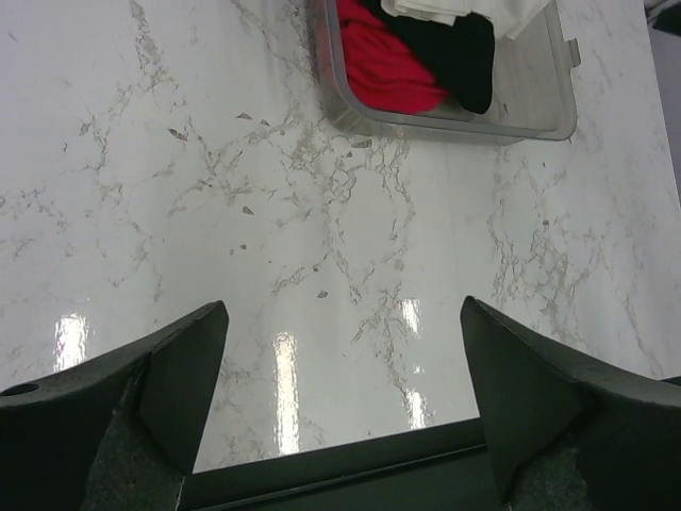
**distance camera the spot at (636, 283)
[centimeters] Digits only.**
62.4

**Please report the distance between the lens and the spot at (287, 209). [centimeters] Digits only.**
39.5

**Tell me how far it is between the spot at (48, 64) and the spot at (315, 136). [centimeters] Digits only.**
22.7

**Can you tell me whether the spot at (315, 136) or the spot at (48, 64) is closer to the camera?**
spot at (48, 64)

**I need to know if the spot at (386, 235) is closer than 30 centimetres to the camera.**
No

